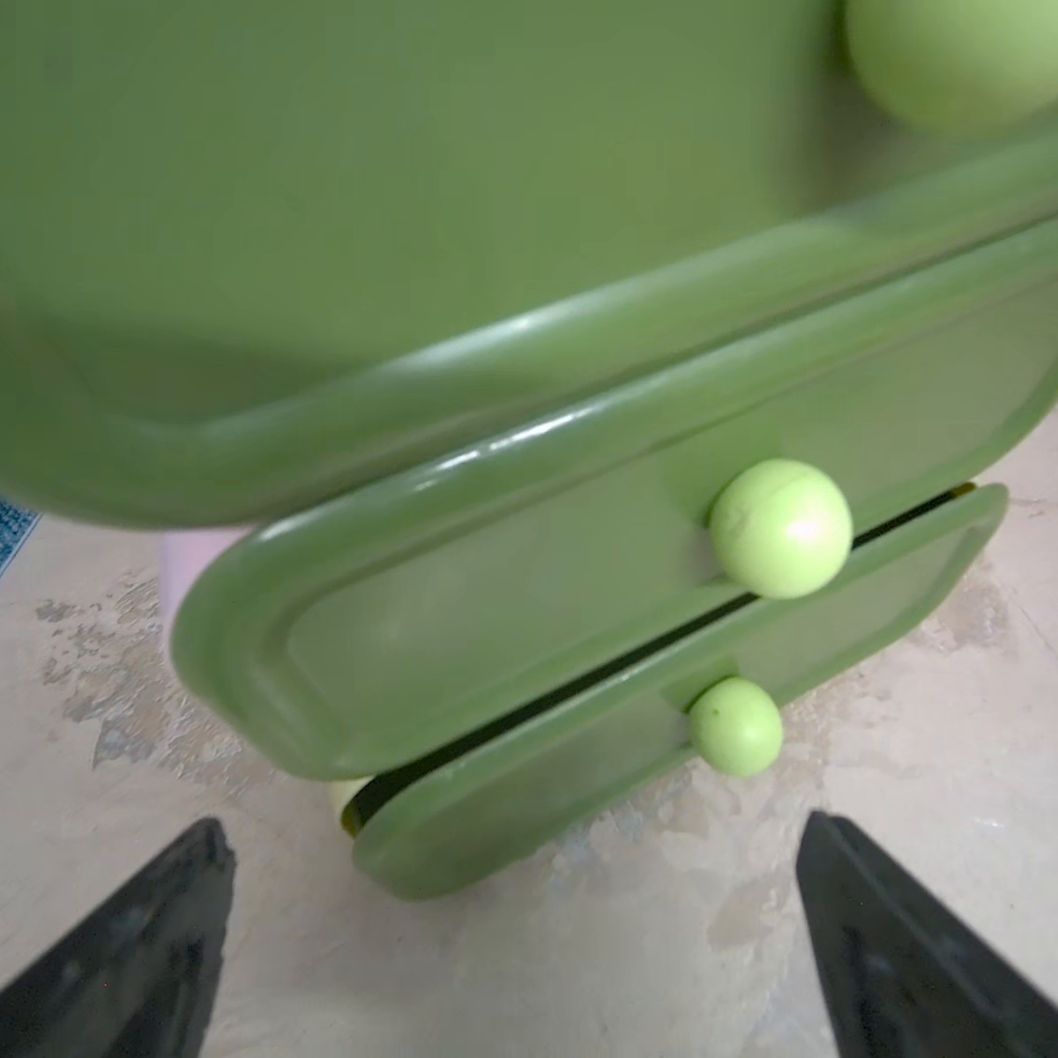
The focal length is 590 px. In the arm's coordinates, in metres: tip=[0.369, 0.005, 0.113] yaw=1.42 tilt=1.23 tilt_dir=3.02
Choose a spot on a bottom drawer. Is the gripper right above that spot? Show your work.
Bottom drawer: at (519, 777)
Going straight down, the gripper lands at: (554, 961)
Offset right in the image ≈ -0.005 m
Offset up in the image ≈ 0.026 m
Image right, in the arm's axes = (cos(yaw), sin(yaw)) = (cos(1.42), sin(1.42)) = (0.150, 0.989)
Image up, in the arm's axes = (-sin(yaw), cos(yaw)) = (-0.989, 0.150)
Move = offset right · image right + offset up · image up = -0.005 · (0.150, 0.989) + 0.026 · (-0.989, 0.150) = (-0.026, -0.001) m
Goal = tip + move = (0.369, 0.005) + (-0.026, -0.001) = (0.343, 0.004) m
Length of the move = √((-0.026)² + (-0.001)²) = 0.026 m
Lined up (within 0.02 m)? 0.026 ≥ 0.02, so no
